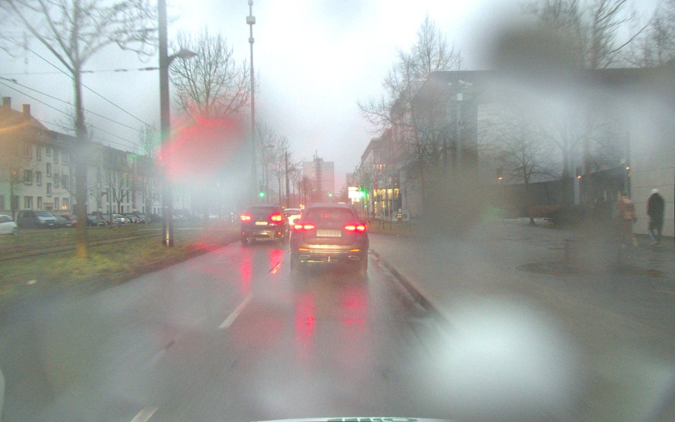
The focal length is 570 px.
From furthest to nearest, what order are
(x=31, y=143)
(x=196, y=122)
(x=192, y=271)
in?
(x=31, y=143)
(x=196, y=122)
(x=192, y=271)

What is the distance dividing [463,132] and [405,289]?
20780mm

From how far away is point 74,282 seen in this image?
405 inches

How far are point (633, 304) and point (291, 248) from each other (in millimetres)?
6959

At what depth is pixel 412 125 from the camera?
102 feet

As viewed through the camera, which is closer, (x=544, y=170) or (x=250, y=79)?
(x=250, y=79)

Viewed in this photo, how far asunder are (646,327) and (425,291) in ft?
13.6

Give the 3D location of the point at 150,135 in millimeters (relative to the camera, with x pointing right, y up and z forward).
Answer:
(-17757, 6316, 52383)

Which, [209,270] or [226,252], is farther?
[226,252]

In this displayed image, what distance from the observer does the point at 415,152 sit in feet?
102

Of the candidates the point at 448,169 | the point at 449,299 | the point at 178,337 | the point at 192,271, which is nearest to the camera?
the point at 178,337

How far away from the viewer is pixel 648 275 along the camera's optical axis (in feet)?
36.6

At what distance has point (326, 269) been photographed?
12.6m

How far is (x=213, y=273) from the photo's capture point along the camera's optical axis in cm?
1352

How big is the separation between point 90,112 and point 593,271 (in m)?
11.8

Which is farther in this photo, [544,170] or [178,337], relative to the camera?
[544,170]

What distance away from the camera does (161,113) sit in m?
18.6

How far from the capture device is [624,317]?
7.34 m

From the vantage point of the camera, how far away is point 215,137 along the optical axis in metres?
26.3

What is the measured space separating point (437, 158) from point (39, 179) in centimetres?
6152

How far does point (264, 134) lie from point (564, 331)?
155ft

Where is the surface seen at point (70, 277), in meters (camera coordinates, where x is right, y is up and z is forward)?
(-5.13, -1.27, 10.70)

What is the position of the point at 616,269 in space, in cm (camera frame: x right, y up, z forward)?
(582, -126, 1209)
